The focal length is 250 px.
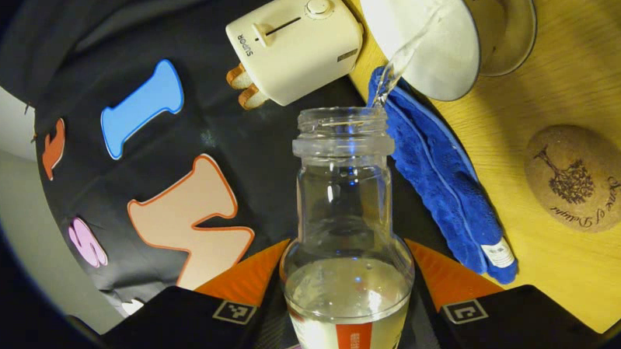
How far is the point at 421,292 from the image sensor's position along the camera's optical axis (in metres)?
0.080

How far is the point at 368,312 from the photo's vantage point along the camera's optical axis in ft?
0.258

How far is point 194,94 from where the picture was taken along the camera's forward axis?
0.467m

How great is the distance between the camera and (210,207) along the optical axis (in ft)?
1.516

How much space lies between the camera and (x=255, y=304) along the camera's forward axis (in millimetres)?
79

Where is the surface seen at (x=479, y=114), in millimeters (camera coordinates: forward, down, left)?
(169, -54, -143)

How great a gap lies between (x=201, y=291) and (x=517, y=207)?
0.287m

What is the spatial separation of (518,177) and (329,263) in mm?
203

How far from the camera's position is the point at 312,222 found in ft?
0.309

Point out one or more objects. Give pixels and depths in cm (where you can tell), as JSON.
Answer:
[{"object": "water bottle", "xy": [347, 230]}, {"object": "toaster", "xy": [291, 42], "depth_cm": 25.0}, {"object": "teacup", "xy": [423, 32]}]

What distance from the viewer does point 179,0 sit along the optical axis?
36.8cm

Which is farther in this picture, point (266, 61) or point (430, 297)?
point (266, 61)

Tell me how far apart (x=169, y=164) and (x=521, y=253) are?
25.65 inches

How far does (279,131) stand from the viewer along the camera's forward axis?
469 mm

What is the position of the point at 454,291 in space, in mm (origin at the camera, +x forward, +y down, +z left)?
(75, 55, -52)

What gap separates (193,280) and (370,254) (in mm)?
537

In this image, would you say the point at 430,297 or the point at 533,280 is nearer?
the point at 430,297

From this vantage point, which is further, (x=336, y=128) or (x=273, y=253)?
(x=273, y=253)
